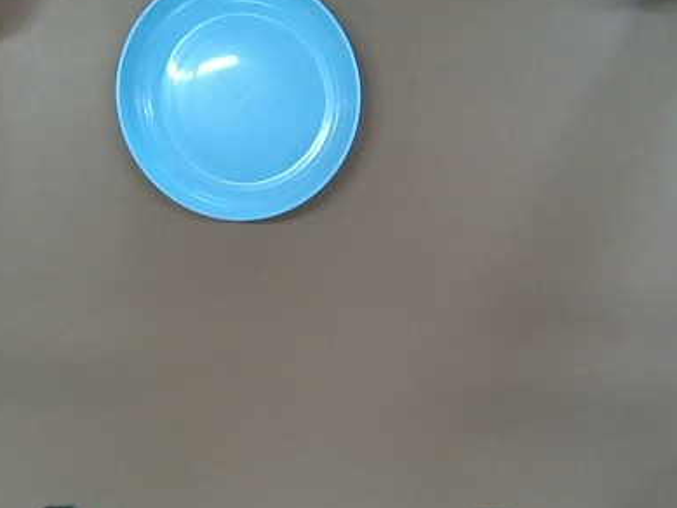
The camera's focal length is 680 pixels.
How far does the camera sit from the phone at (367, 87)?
Can't see any phone
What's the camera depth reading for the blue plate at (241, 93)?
22 in
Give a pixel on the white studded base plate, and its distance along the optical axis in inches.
Not visible
